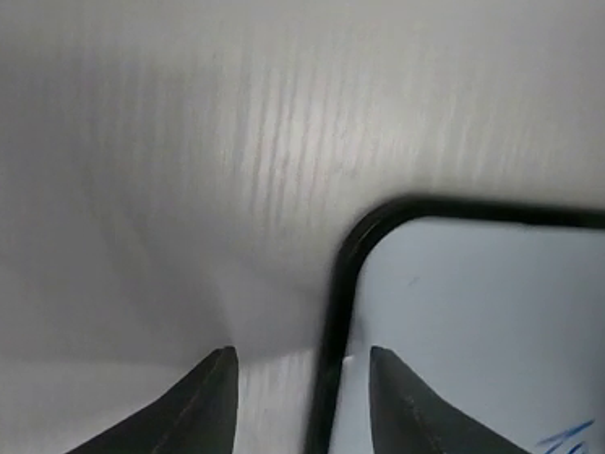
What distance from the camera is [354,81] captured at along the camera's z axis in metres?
0.14

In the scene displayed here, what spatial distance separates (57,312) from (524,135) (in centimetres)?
11.8

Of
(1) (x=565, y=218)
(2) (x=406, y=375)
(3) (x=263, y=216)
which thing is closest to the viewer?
(2) (x=406, y=375)

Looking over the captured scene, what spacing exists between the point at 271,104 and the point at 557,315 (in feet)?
0.33

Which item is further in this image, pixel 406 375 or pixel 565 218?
pixel 565 218

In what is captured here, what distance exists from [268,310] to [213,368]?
0.099 feet

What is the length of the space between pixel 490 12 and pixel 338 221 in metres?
0.06

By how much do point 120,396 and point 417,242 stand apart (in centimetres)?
8.1

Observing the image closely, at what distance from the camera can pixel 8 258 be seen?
0.13m

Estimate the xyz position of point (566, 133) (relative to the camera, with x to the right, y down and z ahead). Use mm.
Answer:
(67, -23, 163)

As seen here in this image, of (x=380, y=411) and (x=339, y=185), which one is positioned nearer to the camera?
(x=380, y=411)

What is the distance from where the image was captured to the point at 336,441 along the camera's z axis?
0.547 ft

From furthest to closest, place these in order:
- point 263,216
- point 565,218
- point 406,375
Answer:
point 565,218 > point 263,216 > point 406,375

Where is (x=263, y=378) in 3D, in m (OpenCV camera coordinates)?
(-0.010, 0.038, 0.156)

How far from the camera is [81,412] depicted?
0.474 ft

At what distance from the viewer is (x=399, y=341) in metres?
0.16

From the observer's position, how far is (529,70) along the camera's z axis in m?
0.16

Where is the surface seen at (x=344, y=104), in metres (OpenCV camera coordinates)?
(0.009, -0.027, 0.145)

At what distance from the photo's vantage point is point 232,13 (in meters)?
0.13

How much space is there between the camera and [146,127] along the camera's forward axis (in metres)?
0.13

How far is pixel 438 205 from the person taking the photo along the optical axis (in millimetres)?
157

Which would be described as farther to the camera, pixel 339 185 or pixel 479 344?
pixel 479 344

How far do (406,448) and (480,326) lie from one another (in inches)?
3.33
